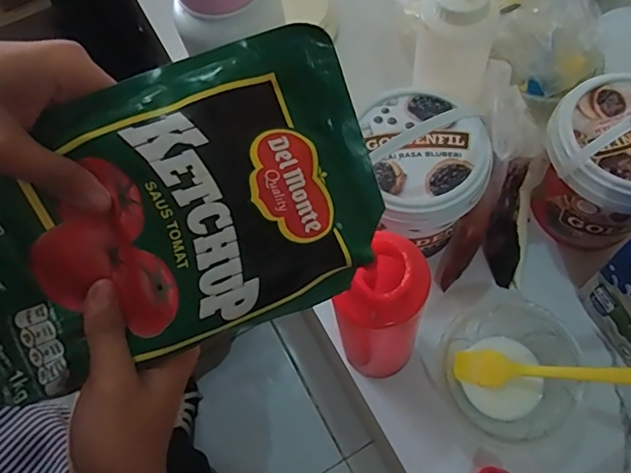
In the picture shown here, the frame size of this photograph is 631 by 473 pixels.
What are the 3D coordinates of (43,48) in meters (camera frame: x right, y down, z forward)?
(-0.125, -0.087, 0.248)

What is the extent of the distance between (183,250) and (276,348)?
1.082m

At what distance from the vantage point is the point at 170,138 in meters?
0.258

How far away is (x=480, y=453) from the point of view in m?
0.436

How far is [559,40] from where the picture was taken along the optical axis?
486mm

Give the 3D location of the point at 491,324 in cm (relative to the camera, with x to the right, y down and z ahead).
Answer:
(16.0, 8.0, 45.3)

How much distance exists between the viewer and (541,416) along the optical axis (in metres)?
0.418

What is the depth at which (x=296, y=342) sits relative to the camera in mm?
1308

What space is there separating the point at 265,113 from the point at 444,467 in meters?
0.348

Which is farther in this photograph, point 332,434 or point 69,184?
point 332,434

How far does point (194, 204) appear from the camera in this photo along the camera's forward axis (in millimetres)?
259

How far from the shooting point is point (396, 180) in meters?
0.411

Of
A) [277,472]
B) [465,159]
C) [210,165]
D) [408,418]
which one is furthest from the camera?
[277,472]

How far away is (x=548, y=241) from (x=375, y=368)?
0.219 meters

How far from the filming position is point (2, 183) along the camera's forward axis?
0.267 meters

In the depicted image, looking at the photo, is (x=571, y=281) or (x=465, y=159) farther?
(x=571, y=281)

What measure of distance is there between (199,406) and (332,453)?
34.2 centimetres

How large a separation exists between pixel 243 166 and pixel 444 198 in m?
0.194

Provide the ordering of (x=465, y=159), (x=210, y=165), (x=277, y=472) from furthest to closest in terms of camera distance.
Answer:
(x=277, y=472)
(x=465, y=159)
(x=210, y=165)

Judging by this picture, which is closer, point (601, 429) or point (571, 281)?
point (601, 429)

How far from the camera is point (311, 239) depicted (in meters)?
0.270

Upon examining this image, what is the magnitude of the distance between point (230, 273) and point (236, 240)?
1.7 cm

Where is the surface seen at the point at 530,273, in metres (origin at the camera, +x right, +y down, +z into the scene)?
(0.215, 0.037, 0.495)
